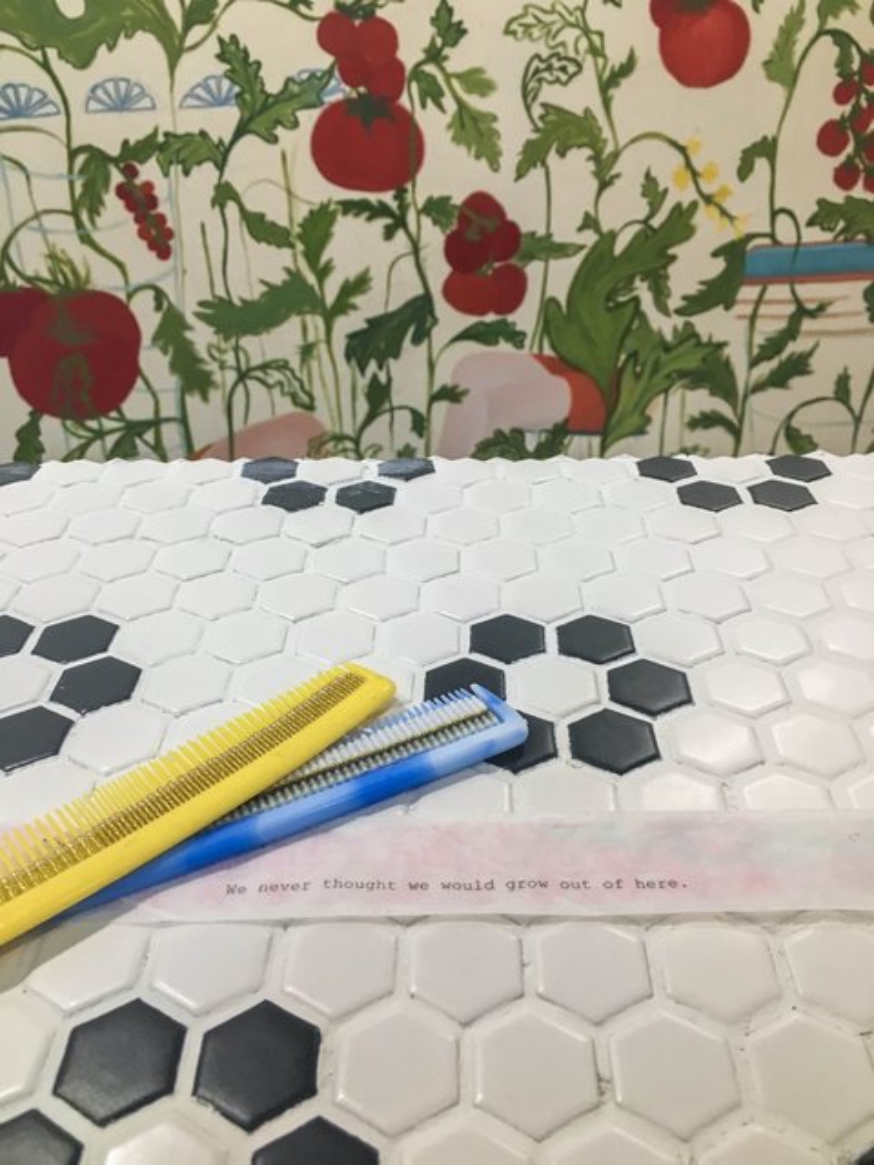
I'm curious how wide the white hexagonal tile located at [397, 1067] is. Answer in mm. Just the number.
26

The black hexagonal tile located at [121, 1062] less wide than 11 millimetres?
Nope.

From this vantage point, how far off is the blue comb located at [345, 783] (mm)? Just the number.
380

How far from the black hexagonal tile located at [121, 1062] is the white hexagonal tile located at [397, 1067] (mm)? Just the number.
56

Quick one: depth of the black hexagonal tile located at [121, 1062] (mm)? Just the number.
329

